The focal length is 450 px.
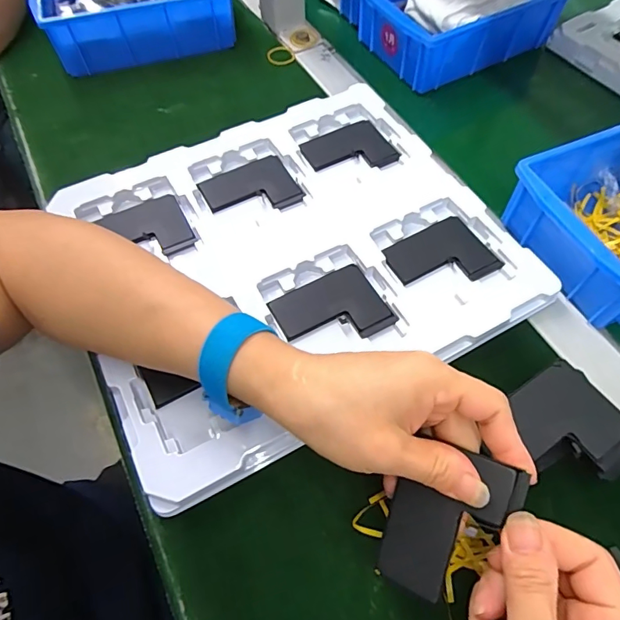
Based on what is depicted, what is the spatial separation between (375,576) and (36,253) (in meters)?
0.270

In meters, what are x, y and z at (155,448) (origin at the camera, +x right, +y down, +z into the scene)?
(-0.095, 0.085, 0.278)

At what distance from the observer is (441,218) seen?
386mm

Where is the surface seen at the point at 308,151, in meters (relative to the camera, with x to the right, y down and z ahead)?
(-0.001, -0.148, 0.422)

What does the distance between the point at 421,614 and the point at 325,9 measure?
633mm

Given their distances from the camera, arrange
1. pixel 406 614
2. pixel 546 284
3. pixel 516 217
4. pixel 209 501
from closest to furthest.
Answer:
1. pixel 406 614
2. pixel 209 501
3. pixel 546 284
4. pixel 516 217

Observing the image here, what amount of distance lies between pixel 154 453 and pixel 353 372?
0.140 m

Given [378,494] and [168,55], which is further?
[168,55]

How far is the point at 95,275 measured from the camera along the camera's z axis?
0.846ft

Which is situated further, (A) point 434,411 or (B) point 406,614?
(B) point 406,614

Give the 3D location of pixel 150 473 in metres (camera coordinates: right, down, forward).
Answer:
(-0.095, 0.097, 0.270)

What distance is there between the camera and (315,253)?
35.7 cm

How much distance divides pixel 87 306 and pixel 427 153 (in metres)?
0.312

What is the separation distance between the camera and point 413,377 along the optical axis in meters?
0.215

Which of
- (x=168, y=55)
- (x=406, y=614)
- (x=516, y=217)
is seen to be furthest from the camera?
(x=168, y=55)

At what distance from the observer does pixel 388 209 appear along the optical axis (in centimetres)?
37.9

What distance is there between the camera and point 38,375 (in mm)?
1085

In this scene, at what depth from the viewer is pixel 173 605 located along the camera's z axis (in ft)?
0.835

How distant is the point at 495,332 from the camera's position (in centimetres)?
32.8

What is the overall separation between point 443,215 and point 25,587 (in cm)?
37.7

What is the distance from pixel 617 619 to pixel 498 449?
77 millimetres

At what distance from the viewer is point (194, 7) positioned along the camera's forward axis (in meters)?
0.461

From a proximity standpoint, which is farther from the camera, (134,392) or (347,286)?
(347,286)
